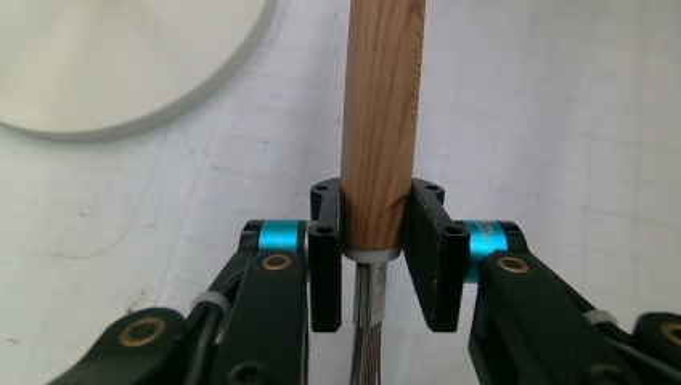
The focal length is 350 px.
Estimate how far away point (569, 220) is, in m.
0.172
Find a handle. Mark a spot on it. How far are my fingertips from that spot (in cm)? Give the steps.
Where the fingertips would meet: pixel (370, 215), depth ≈ 11.4 cm
Handle: pixel (386, 20), depth ≈ 7.6 cm
Forward = object depth - fingertip depth = 7.6 - 11.4 = -3.8 cm
Right of the fingertips ≈ 0.0 cm
Down from the fingertips ≈ -4.5 cm
Total distance = √(forward² + right² + down²) = √((-3.8)² + 0.0² + (-4.5)²) = 5.9 cm
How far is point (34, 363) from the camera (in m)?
0.164
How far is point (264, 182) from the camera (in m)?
0.182
